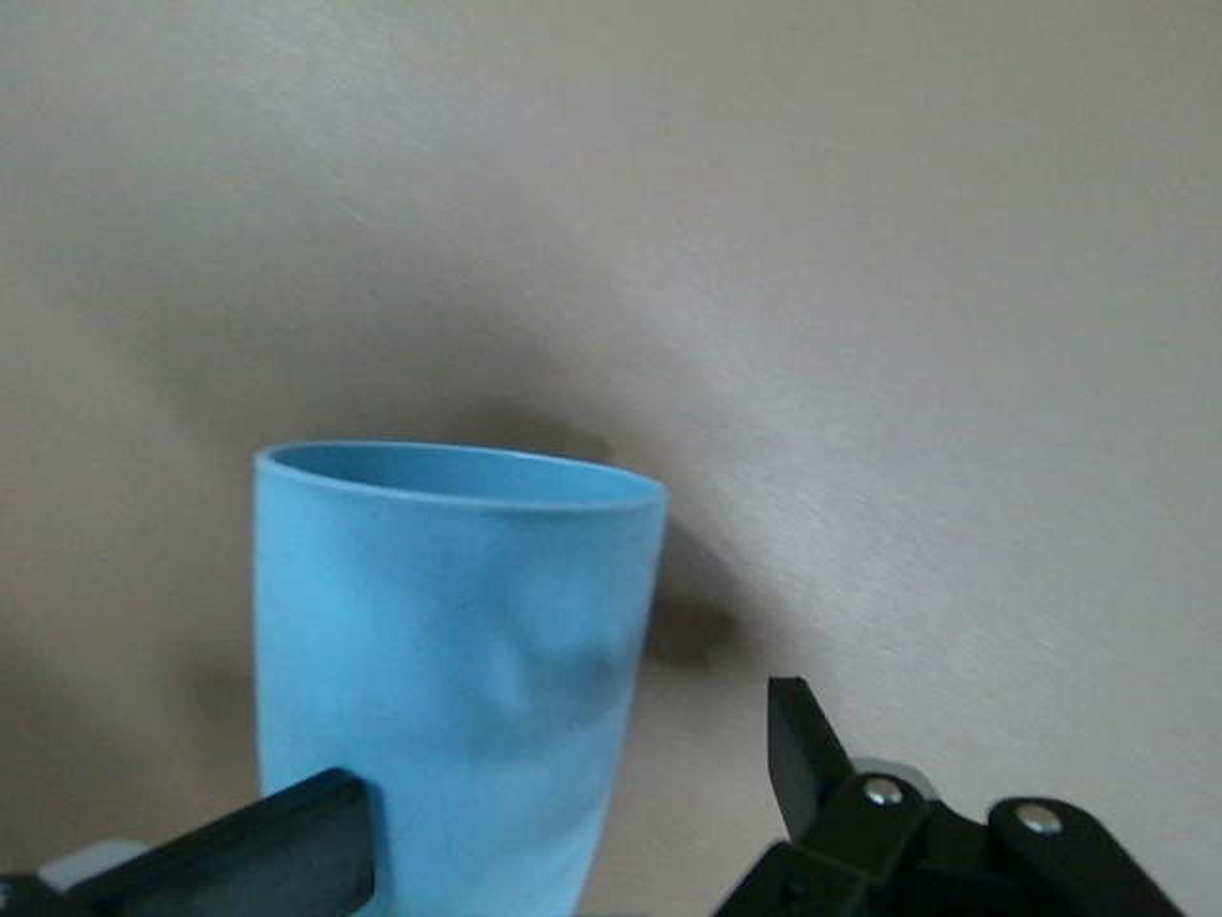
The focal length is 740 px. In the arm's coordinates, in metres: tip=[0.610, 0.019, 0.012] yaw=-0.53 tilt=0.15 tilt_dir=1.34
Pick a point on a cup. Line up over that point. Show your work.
Cup: at (461, 652)
Going straight down, the gripper lands at: (567, 730)
Offset right in the picture: about -0.013 m
Offset up in the picture: about 0.027 m
Picture right, in the arm's axes = (cos(yaw), sin(yaw)) = (cos(-0.53), sin(-0.53)) = (0.863, -0.506)
Picture up, in the arm's axes = (-sin(yaw), cos(yaw)) = (0.506, 0.863)
Move = offset right * picture right + offset up * picture up = -0.013 * (0.863, -0.506) + 0.027 * (0.506, 0.863) = (0.002, 0.030) m
Goal = tip + move = (0.610, 0.019) + (0.002, 0.030) = (0.612, 0.049) m
Length of the move = sqrt(0.002^2 + 0.030^2) = 0.030 m
Lined up before moving (within 0.02 m)? 0.030 >= 0.02, so no
